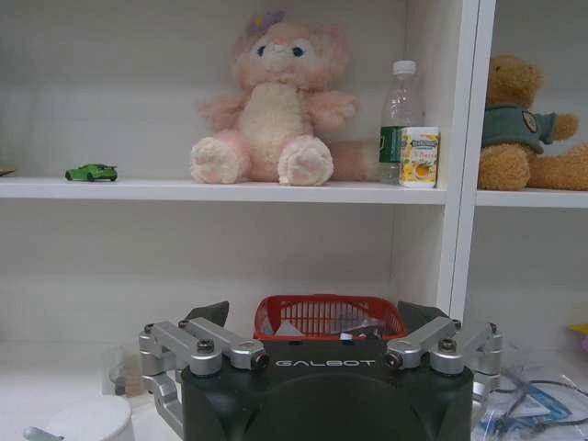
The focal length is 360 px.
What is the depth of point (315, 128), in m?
0.571
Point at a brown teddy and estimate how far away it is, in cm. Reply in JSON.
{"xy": [530, 117], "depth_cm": 56.3}
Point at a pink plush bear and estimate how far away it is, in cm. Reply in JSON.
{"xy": [274, 102], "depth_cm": 54.7}
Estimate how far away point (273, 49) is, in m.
0.541
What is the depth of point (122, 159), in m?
0.689
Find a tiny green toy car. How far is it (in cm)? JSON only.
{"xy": [90, 171], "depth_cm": 50.6}
